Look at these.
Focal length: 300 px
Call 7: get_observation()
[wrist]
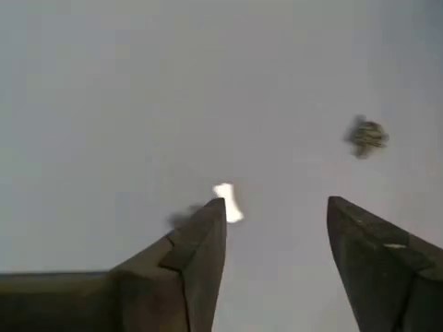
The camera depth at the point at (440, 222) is 20.9 centimetres.
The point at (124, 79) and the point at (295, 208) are 14.0 centimetres apart.
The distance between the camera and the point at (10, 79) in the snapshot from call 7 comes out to 19.2 centimetres.
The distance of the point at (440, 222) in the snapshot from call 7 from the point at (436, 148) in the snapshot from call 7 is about 5.5 centimetres.
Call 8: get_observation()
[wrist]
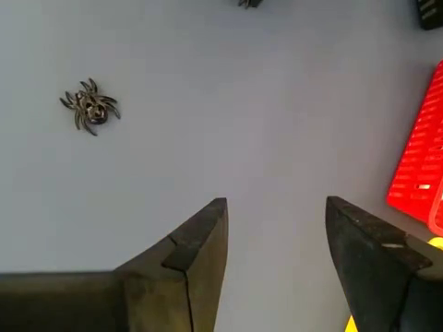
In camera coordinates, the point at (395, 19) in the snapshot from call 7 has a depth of 21.6 centimetres.
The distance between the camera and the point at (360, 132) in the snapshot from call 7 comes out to 20.6 centimetres.
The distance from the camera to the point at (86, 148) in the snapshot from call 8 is 19.0 centimetres.
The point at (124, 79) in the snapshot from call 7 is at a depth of 19.7 centimetres.
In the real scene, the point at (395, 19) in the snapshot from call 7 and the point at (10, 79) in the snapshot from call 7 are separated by 26.8 centimetres, point to point.
